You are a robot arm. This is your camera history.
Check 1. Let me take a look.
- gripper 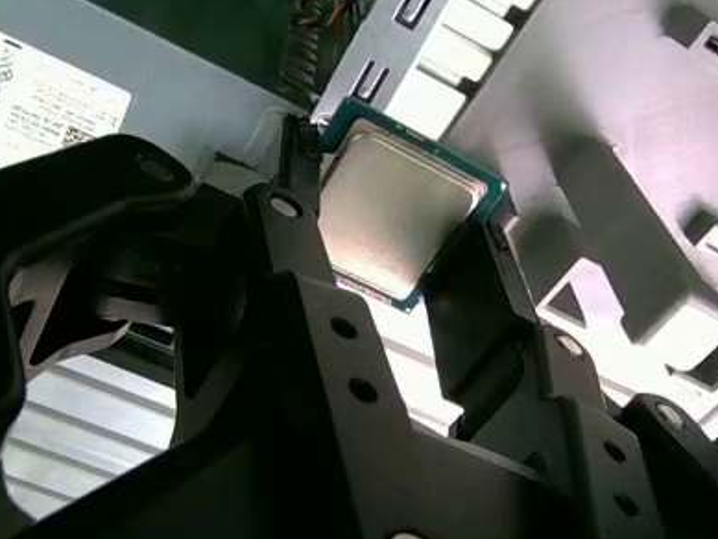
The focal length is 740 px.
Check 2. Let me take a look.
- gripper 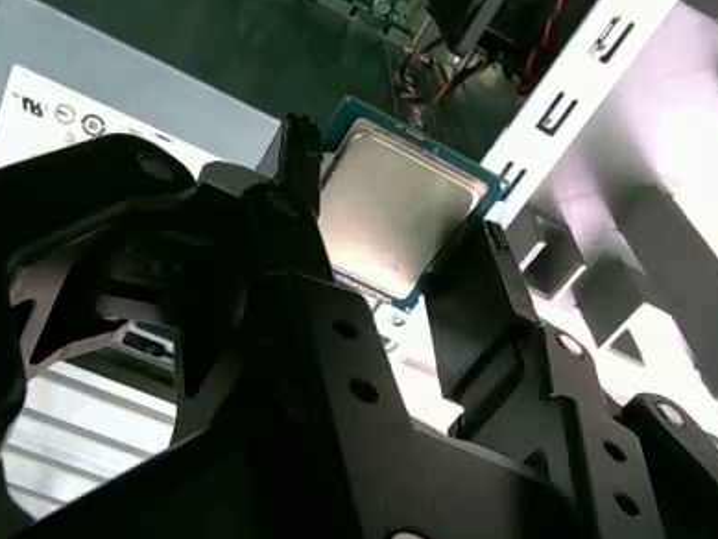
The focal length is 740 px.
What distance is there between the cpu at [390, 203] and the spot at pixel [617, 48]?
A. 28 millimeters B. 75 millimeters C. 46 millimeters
B.

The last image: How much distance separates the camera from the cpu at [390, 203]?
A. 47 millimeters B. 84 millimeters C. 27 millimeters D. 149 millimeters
D.

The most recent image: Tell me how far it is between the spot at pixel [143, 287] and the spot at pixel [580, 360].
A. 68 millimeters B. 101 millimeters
A.

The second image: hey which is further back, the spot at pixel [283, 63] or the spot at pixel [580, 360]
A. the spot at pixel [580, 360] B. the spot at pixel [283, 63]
B.

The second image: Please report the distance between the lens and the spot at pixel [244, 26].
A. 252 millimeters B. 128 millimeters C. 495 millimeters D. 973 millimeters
A.

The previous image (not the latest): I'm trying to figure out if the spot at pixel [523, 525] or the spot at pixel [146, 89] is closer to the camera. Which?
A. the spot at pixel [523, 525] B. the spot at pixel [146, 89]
A.

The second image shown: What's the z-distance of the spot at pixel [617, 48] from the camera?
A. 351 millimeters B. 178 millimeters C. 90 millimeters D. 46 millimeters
B.

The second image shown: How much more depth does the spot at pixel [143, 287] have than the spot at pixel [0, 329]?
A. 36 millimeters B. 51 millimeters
A.

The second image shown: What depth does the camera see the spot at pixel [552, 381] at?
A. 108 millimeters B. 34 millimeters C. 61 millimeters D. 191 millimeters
A.

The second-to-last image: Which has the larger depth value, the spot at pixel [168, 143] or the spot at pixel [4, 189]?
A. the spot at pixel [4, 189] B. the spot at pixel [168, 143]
B.

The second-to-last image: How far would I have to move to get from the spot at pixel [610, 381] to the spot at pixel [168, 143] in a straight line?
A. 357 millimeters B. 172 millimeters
A.

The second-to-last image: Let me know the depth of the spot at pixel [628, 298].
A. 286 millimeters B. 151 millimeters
A.

